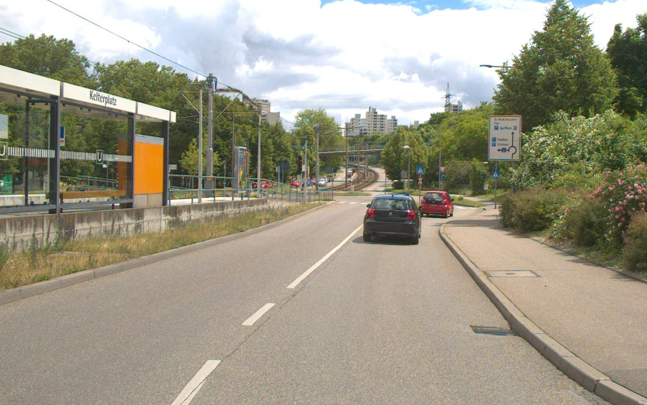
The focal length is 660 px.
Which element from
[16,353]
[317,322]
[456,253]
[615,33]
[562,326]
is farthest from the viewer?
[615,33]

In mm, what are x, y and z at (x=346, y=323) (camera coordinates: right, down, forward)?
(271, 1321, 7608)

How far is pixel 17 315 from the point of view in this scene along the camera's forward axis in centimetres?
775

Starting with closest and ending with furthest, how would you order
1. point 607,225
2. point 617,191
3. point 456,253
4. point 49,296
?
point 49,296 < point 617,191 < point 607,225 < point 456,253

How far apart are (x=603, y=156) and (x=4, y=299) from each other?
22.3 meters

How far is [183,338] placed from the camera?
22.1ft

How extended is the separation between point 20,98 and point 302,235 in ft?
35.1

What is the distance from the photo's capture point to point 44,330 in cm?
707

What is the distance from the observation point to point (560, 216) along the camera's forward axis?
62.8ft

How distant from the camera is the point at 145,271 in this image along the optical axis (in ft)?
39.2

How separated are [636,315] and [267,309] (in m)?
4.59

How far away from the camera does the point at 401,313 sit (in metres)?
8.53

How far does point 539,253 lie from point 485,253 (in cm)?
134

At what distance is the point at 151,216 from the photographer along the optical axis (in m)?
18.5

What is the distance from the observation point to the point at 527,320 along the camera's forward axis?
7748 millimetres

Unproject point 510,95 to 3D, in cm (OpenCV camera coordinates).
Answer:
(915, -499, 3184)

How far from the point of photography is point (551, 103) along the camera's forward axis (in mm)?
30833

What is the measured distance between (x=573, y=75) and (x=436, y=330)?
2675cm

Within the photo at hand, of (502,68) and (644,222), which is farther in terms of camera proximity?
(502,68)

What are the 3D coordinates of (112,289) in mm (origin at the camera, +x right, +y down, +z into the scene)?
(-3121, 1224, 9901)

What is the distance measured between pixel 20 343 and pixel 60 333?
1.85 ft

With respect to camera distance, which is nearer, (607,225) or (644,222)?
(644,222)

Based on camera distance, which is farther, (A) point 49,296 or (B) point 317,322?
(A) point 49,296
